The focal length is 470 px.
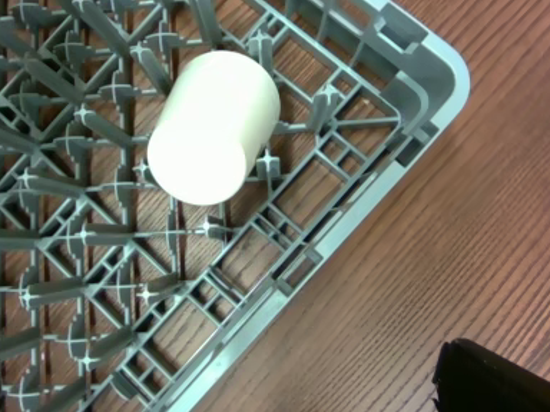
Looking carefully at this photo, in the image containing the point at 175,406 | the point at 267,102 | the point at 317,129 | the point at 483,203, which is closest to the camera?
the point at 175,406

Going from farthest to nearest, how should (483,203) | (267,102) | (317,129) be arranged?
(483,203) > (317,129) > (267,102)

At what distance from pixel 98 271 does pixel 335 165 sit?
0.641ft

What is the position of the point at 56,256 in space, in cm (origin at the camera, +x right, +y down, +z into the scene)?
(-17.2, 4.0, 34.9)

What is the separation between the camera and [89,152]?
36.3cm

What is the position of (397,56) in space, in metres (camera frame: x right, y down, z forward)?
(0.075, -0.093, 0.297)

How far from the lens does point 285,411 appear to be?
35.2cm

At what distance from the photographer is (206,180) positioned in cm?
25.7

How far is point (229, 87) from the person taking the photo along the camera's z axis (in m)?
0.267

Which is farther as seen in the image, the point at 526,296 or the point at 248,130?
the point at 526,296

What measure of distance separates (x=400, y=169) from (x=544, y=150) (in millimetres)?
171

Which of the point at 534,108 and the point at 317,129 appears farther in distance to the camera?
the point at 534,108

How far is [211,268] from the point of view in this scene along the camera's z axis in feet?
1.104

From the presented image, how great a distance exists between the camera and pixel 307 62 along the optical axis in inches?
14.63

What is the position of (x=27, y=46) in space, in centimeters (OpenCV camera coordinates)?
(-19.3, -12.5, 33.9)

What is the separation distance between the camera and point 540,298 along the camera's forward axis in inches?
14.17

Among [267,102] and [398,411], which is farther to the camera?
[398,411]

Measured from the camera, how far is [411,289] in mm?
360

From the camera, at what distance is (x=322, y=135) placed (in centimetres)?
35.6

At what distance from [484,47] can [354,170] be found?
14.2 cm

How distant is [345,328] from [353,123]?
0.497 ft

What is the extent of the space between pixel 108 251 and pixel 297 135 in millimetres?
170

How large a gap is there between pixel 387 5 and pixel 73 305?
12.07 inches
